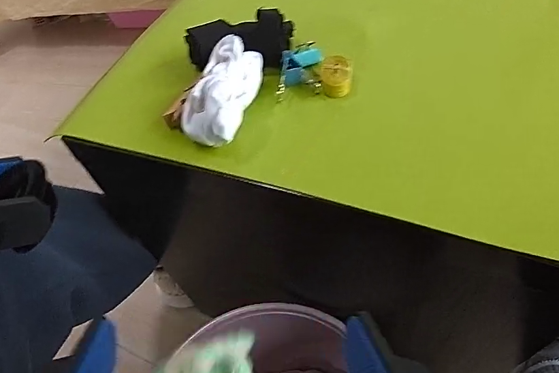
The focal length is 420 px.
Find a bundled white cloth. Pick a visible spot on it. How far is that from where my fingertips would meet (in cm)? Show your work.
Where the fingertips would meet: pixel (231, 332), depth ≈ 12.9 cm
Bundled white cloth: pixel (214, 108), depth ≈ 23.1 cm
Ahead = object depth - fingertip depth = 23.1 - 12.9 = 10.2 cm
Right of the fingertips ≈ -0.9 cm
Down from the fingertips ≈ -9.7 cm
Total distance = √(ahead² + right² + down²) = √(10.2² + (-0.9)² + (-9.7)²) = 14.1 cm
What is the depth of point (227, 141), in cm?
24.0
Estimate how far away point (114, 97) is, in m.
0.320
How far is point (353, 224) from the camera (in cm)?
22.6
